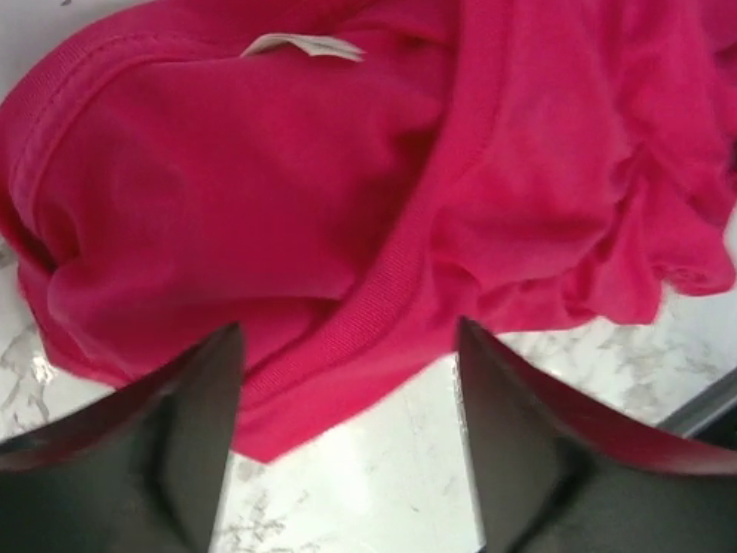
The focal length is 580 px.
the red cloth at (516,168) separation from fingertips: 3.4 in.
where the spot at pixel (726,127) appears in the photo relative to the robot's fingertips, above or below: Above.
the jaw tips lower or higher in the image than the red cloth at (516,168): Lower.
